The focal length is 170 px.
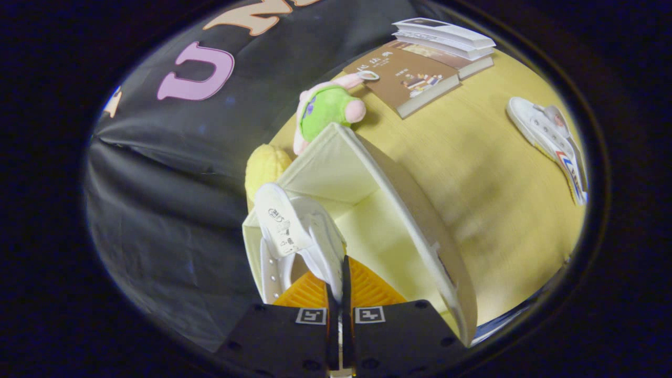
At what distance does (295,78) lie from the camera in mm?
506

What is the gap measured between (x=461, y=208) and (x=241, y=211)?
2.709ft

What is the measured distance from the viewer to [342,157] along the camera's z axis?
16.1 centimetres

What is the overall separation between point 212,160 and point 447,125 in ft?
3.11

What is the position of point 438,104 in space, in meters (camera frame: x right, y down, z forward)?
(0.175, -0.188, 0.231)

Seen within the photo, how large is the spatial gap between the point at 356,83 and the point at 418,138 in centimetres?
18.8

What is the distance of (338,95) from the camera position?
25.2 centimetres

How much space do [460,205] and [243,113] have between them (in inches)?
31.20

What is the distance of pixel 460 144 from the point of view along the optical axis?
0.21 m

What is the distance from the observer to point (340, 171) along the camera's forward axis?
0.18m

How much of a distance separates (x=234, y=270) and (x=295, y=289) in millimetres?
637

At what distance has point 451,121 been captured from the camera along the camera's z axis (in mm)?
216

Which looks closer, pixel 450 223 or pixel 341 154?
pixel 341 154

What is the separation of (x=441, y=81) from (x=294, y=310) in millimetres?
372

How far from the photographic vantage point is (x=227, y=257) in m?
0.53

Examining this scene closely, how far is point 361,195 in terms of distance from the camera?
258 millimetres

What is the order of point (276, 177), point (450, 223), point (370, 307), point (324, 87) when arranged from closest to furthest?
point (370, 307), point (450, 223), point (324, 87), point (276, 177)

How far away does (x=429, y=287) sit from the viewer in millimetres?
199

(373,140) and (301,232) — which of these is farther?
(373,140)

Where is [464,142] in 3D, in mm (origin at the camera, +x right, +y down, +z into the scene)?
(191, -95, 203)

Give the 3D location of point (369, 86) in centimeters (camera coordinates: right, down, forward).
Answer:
(6.0, -25.8, 28.3)

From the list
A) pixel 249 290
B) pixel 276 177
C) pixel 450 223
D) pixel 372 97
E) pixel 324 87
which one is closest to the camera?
pixel 450 223

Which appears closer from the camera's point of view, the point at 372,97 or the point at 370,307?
the point at 370,307
